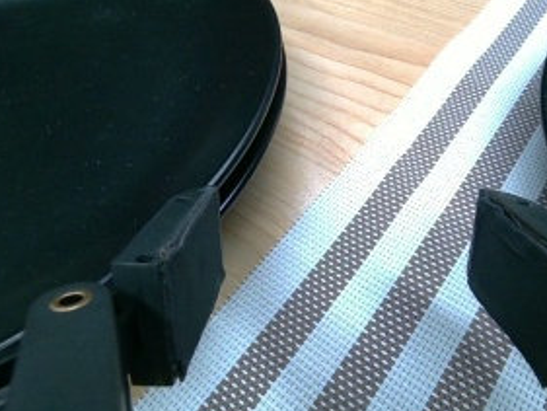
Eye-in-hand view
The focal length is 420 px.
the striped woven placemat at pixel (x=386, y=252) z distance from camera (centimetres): 12.7
